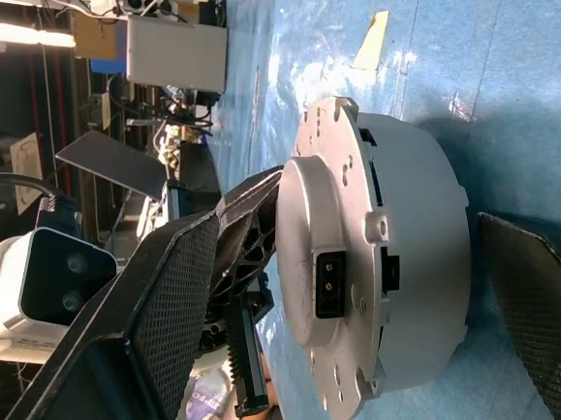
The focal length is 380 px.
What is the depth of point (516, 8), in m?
0.095
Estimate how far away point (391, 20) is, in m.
0.151
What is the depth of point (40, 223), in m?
0.175
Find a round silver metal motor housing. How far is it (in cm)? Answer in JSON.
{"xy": [373, 235], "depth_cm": 8.1}
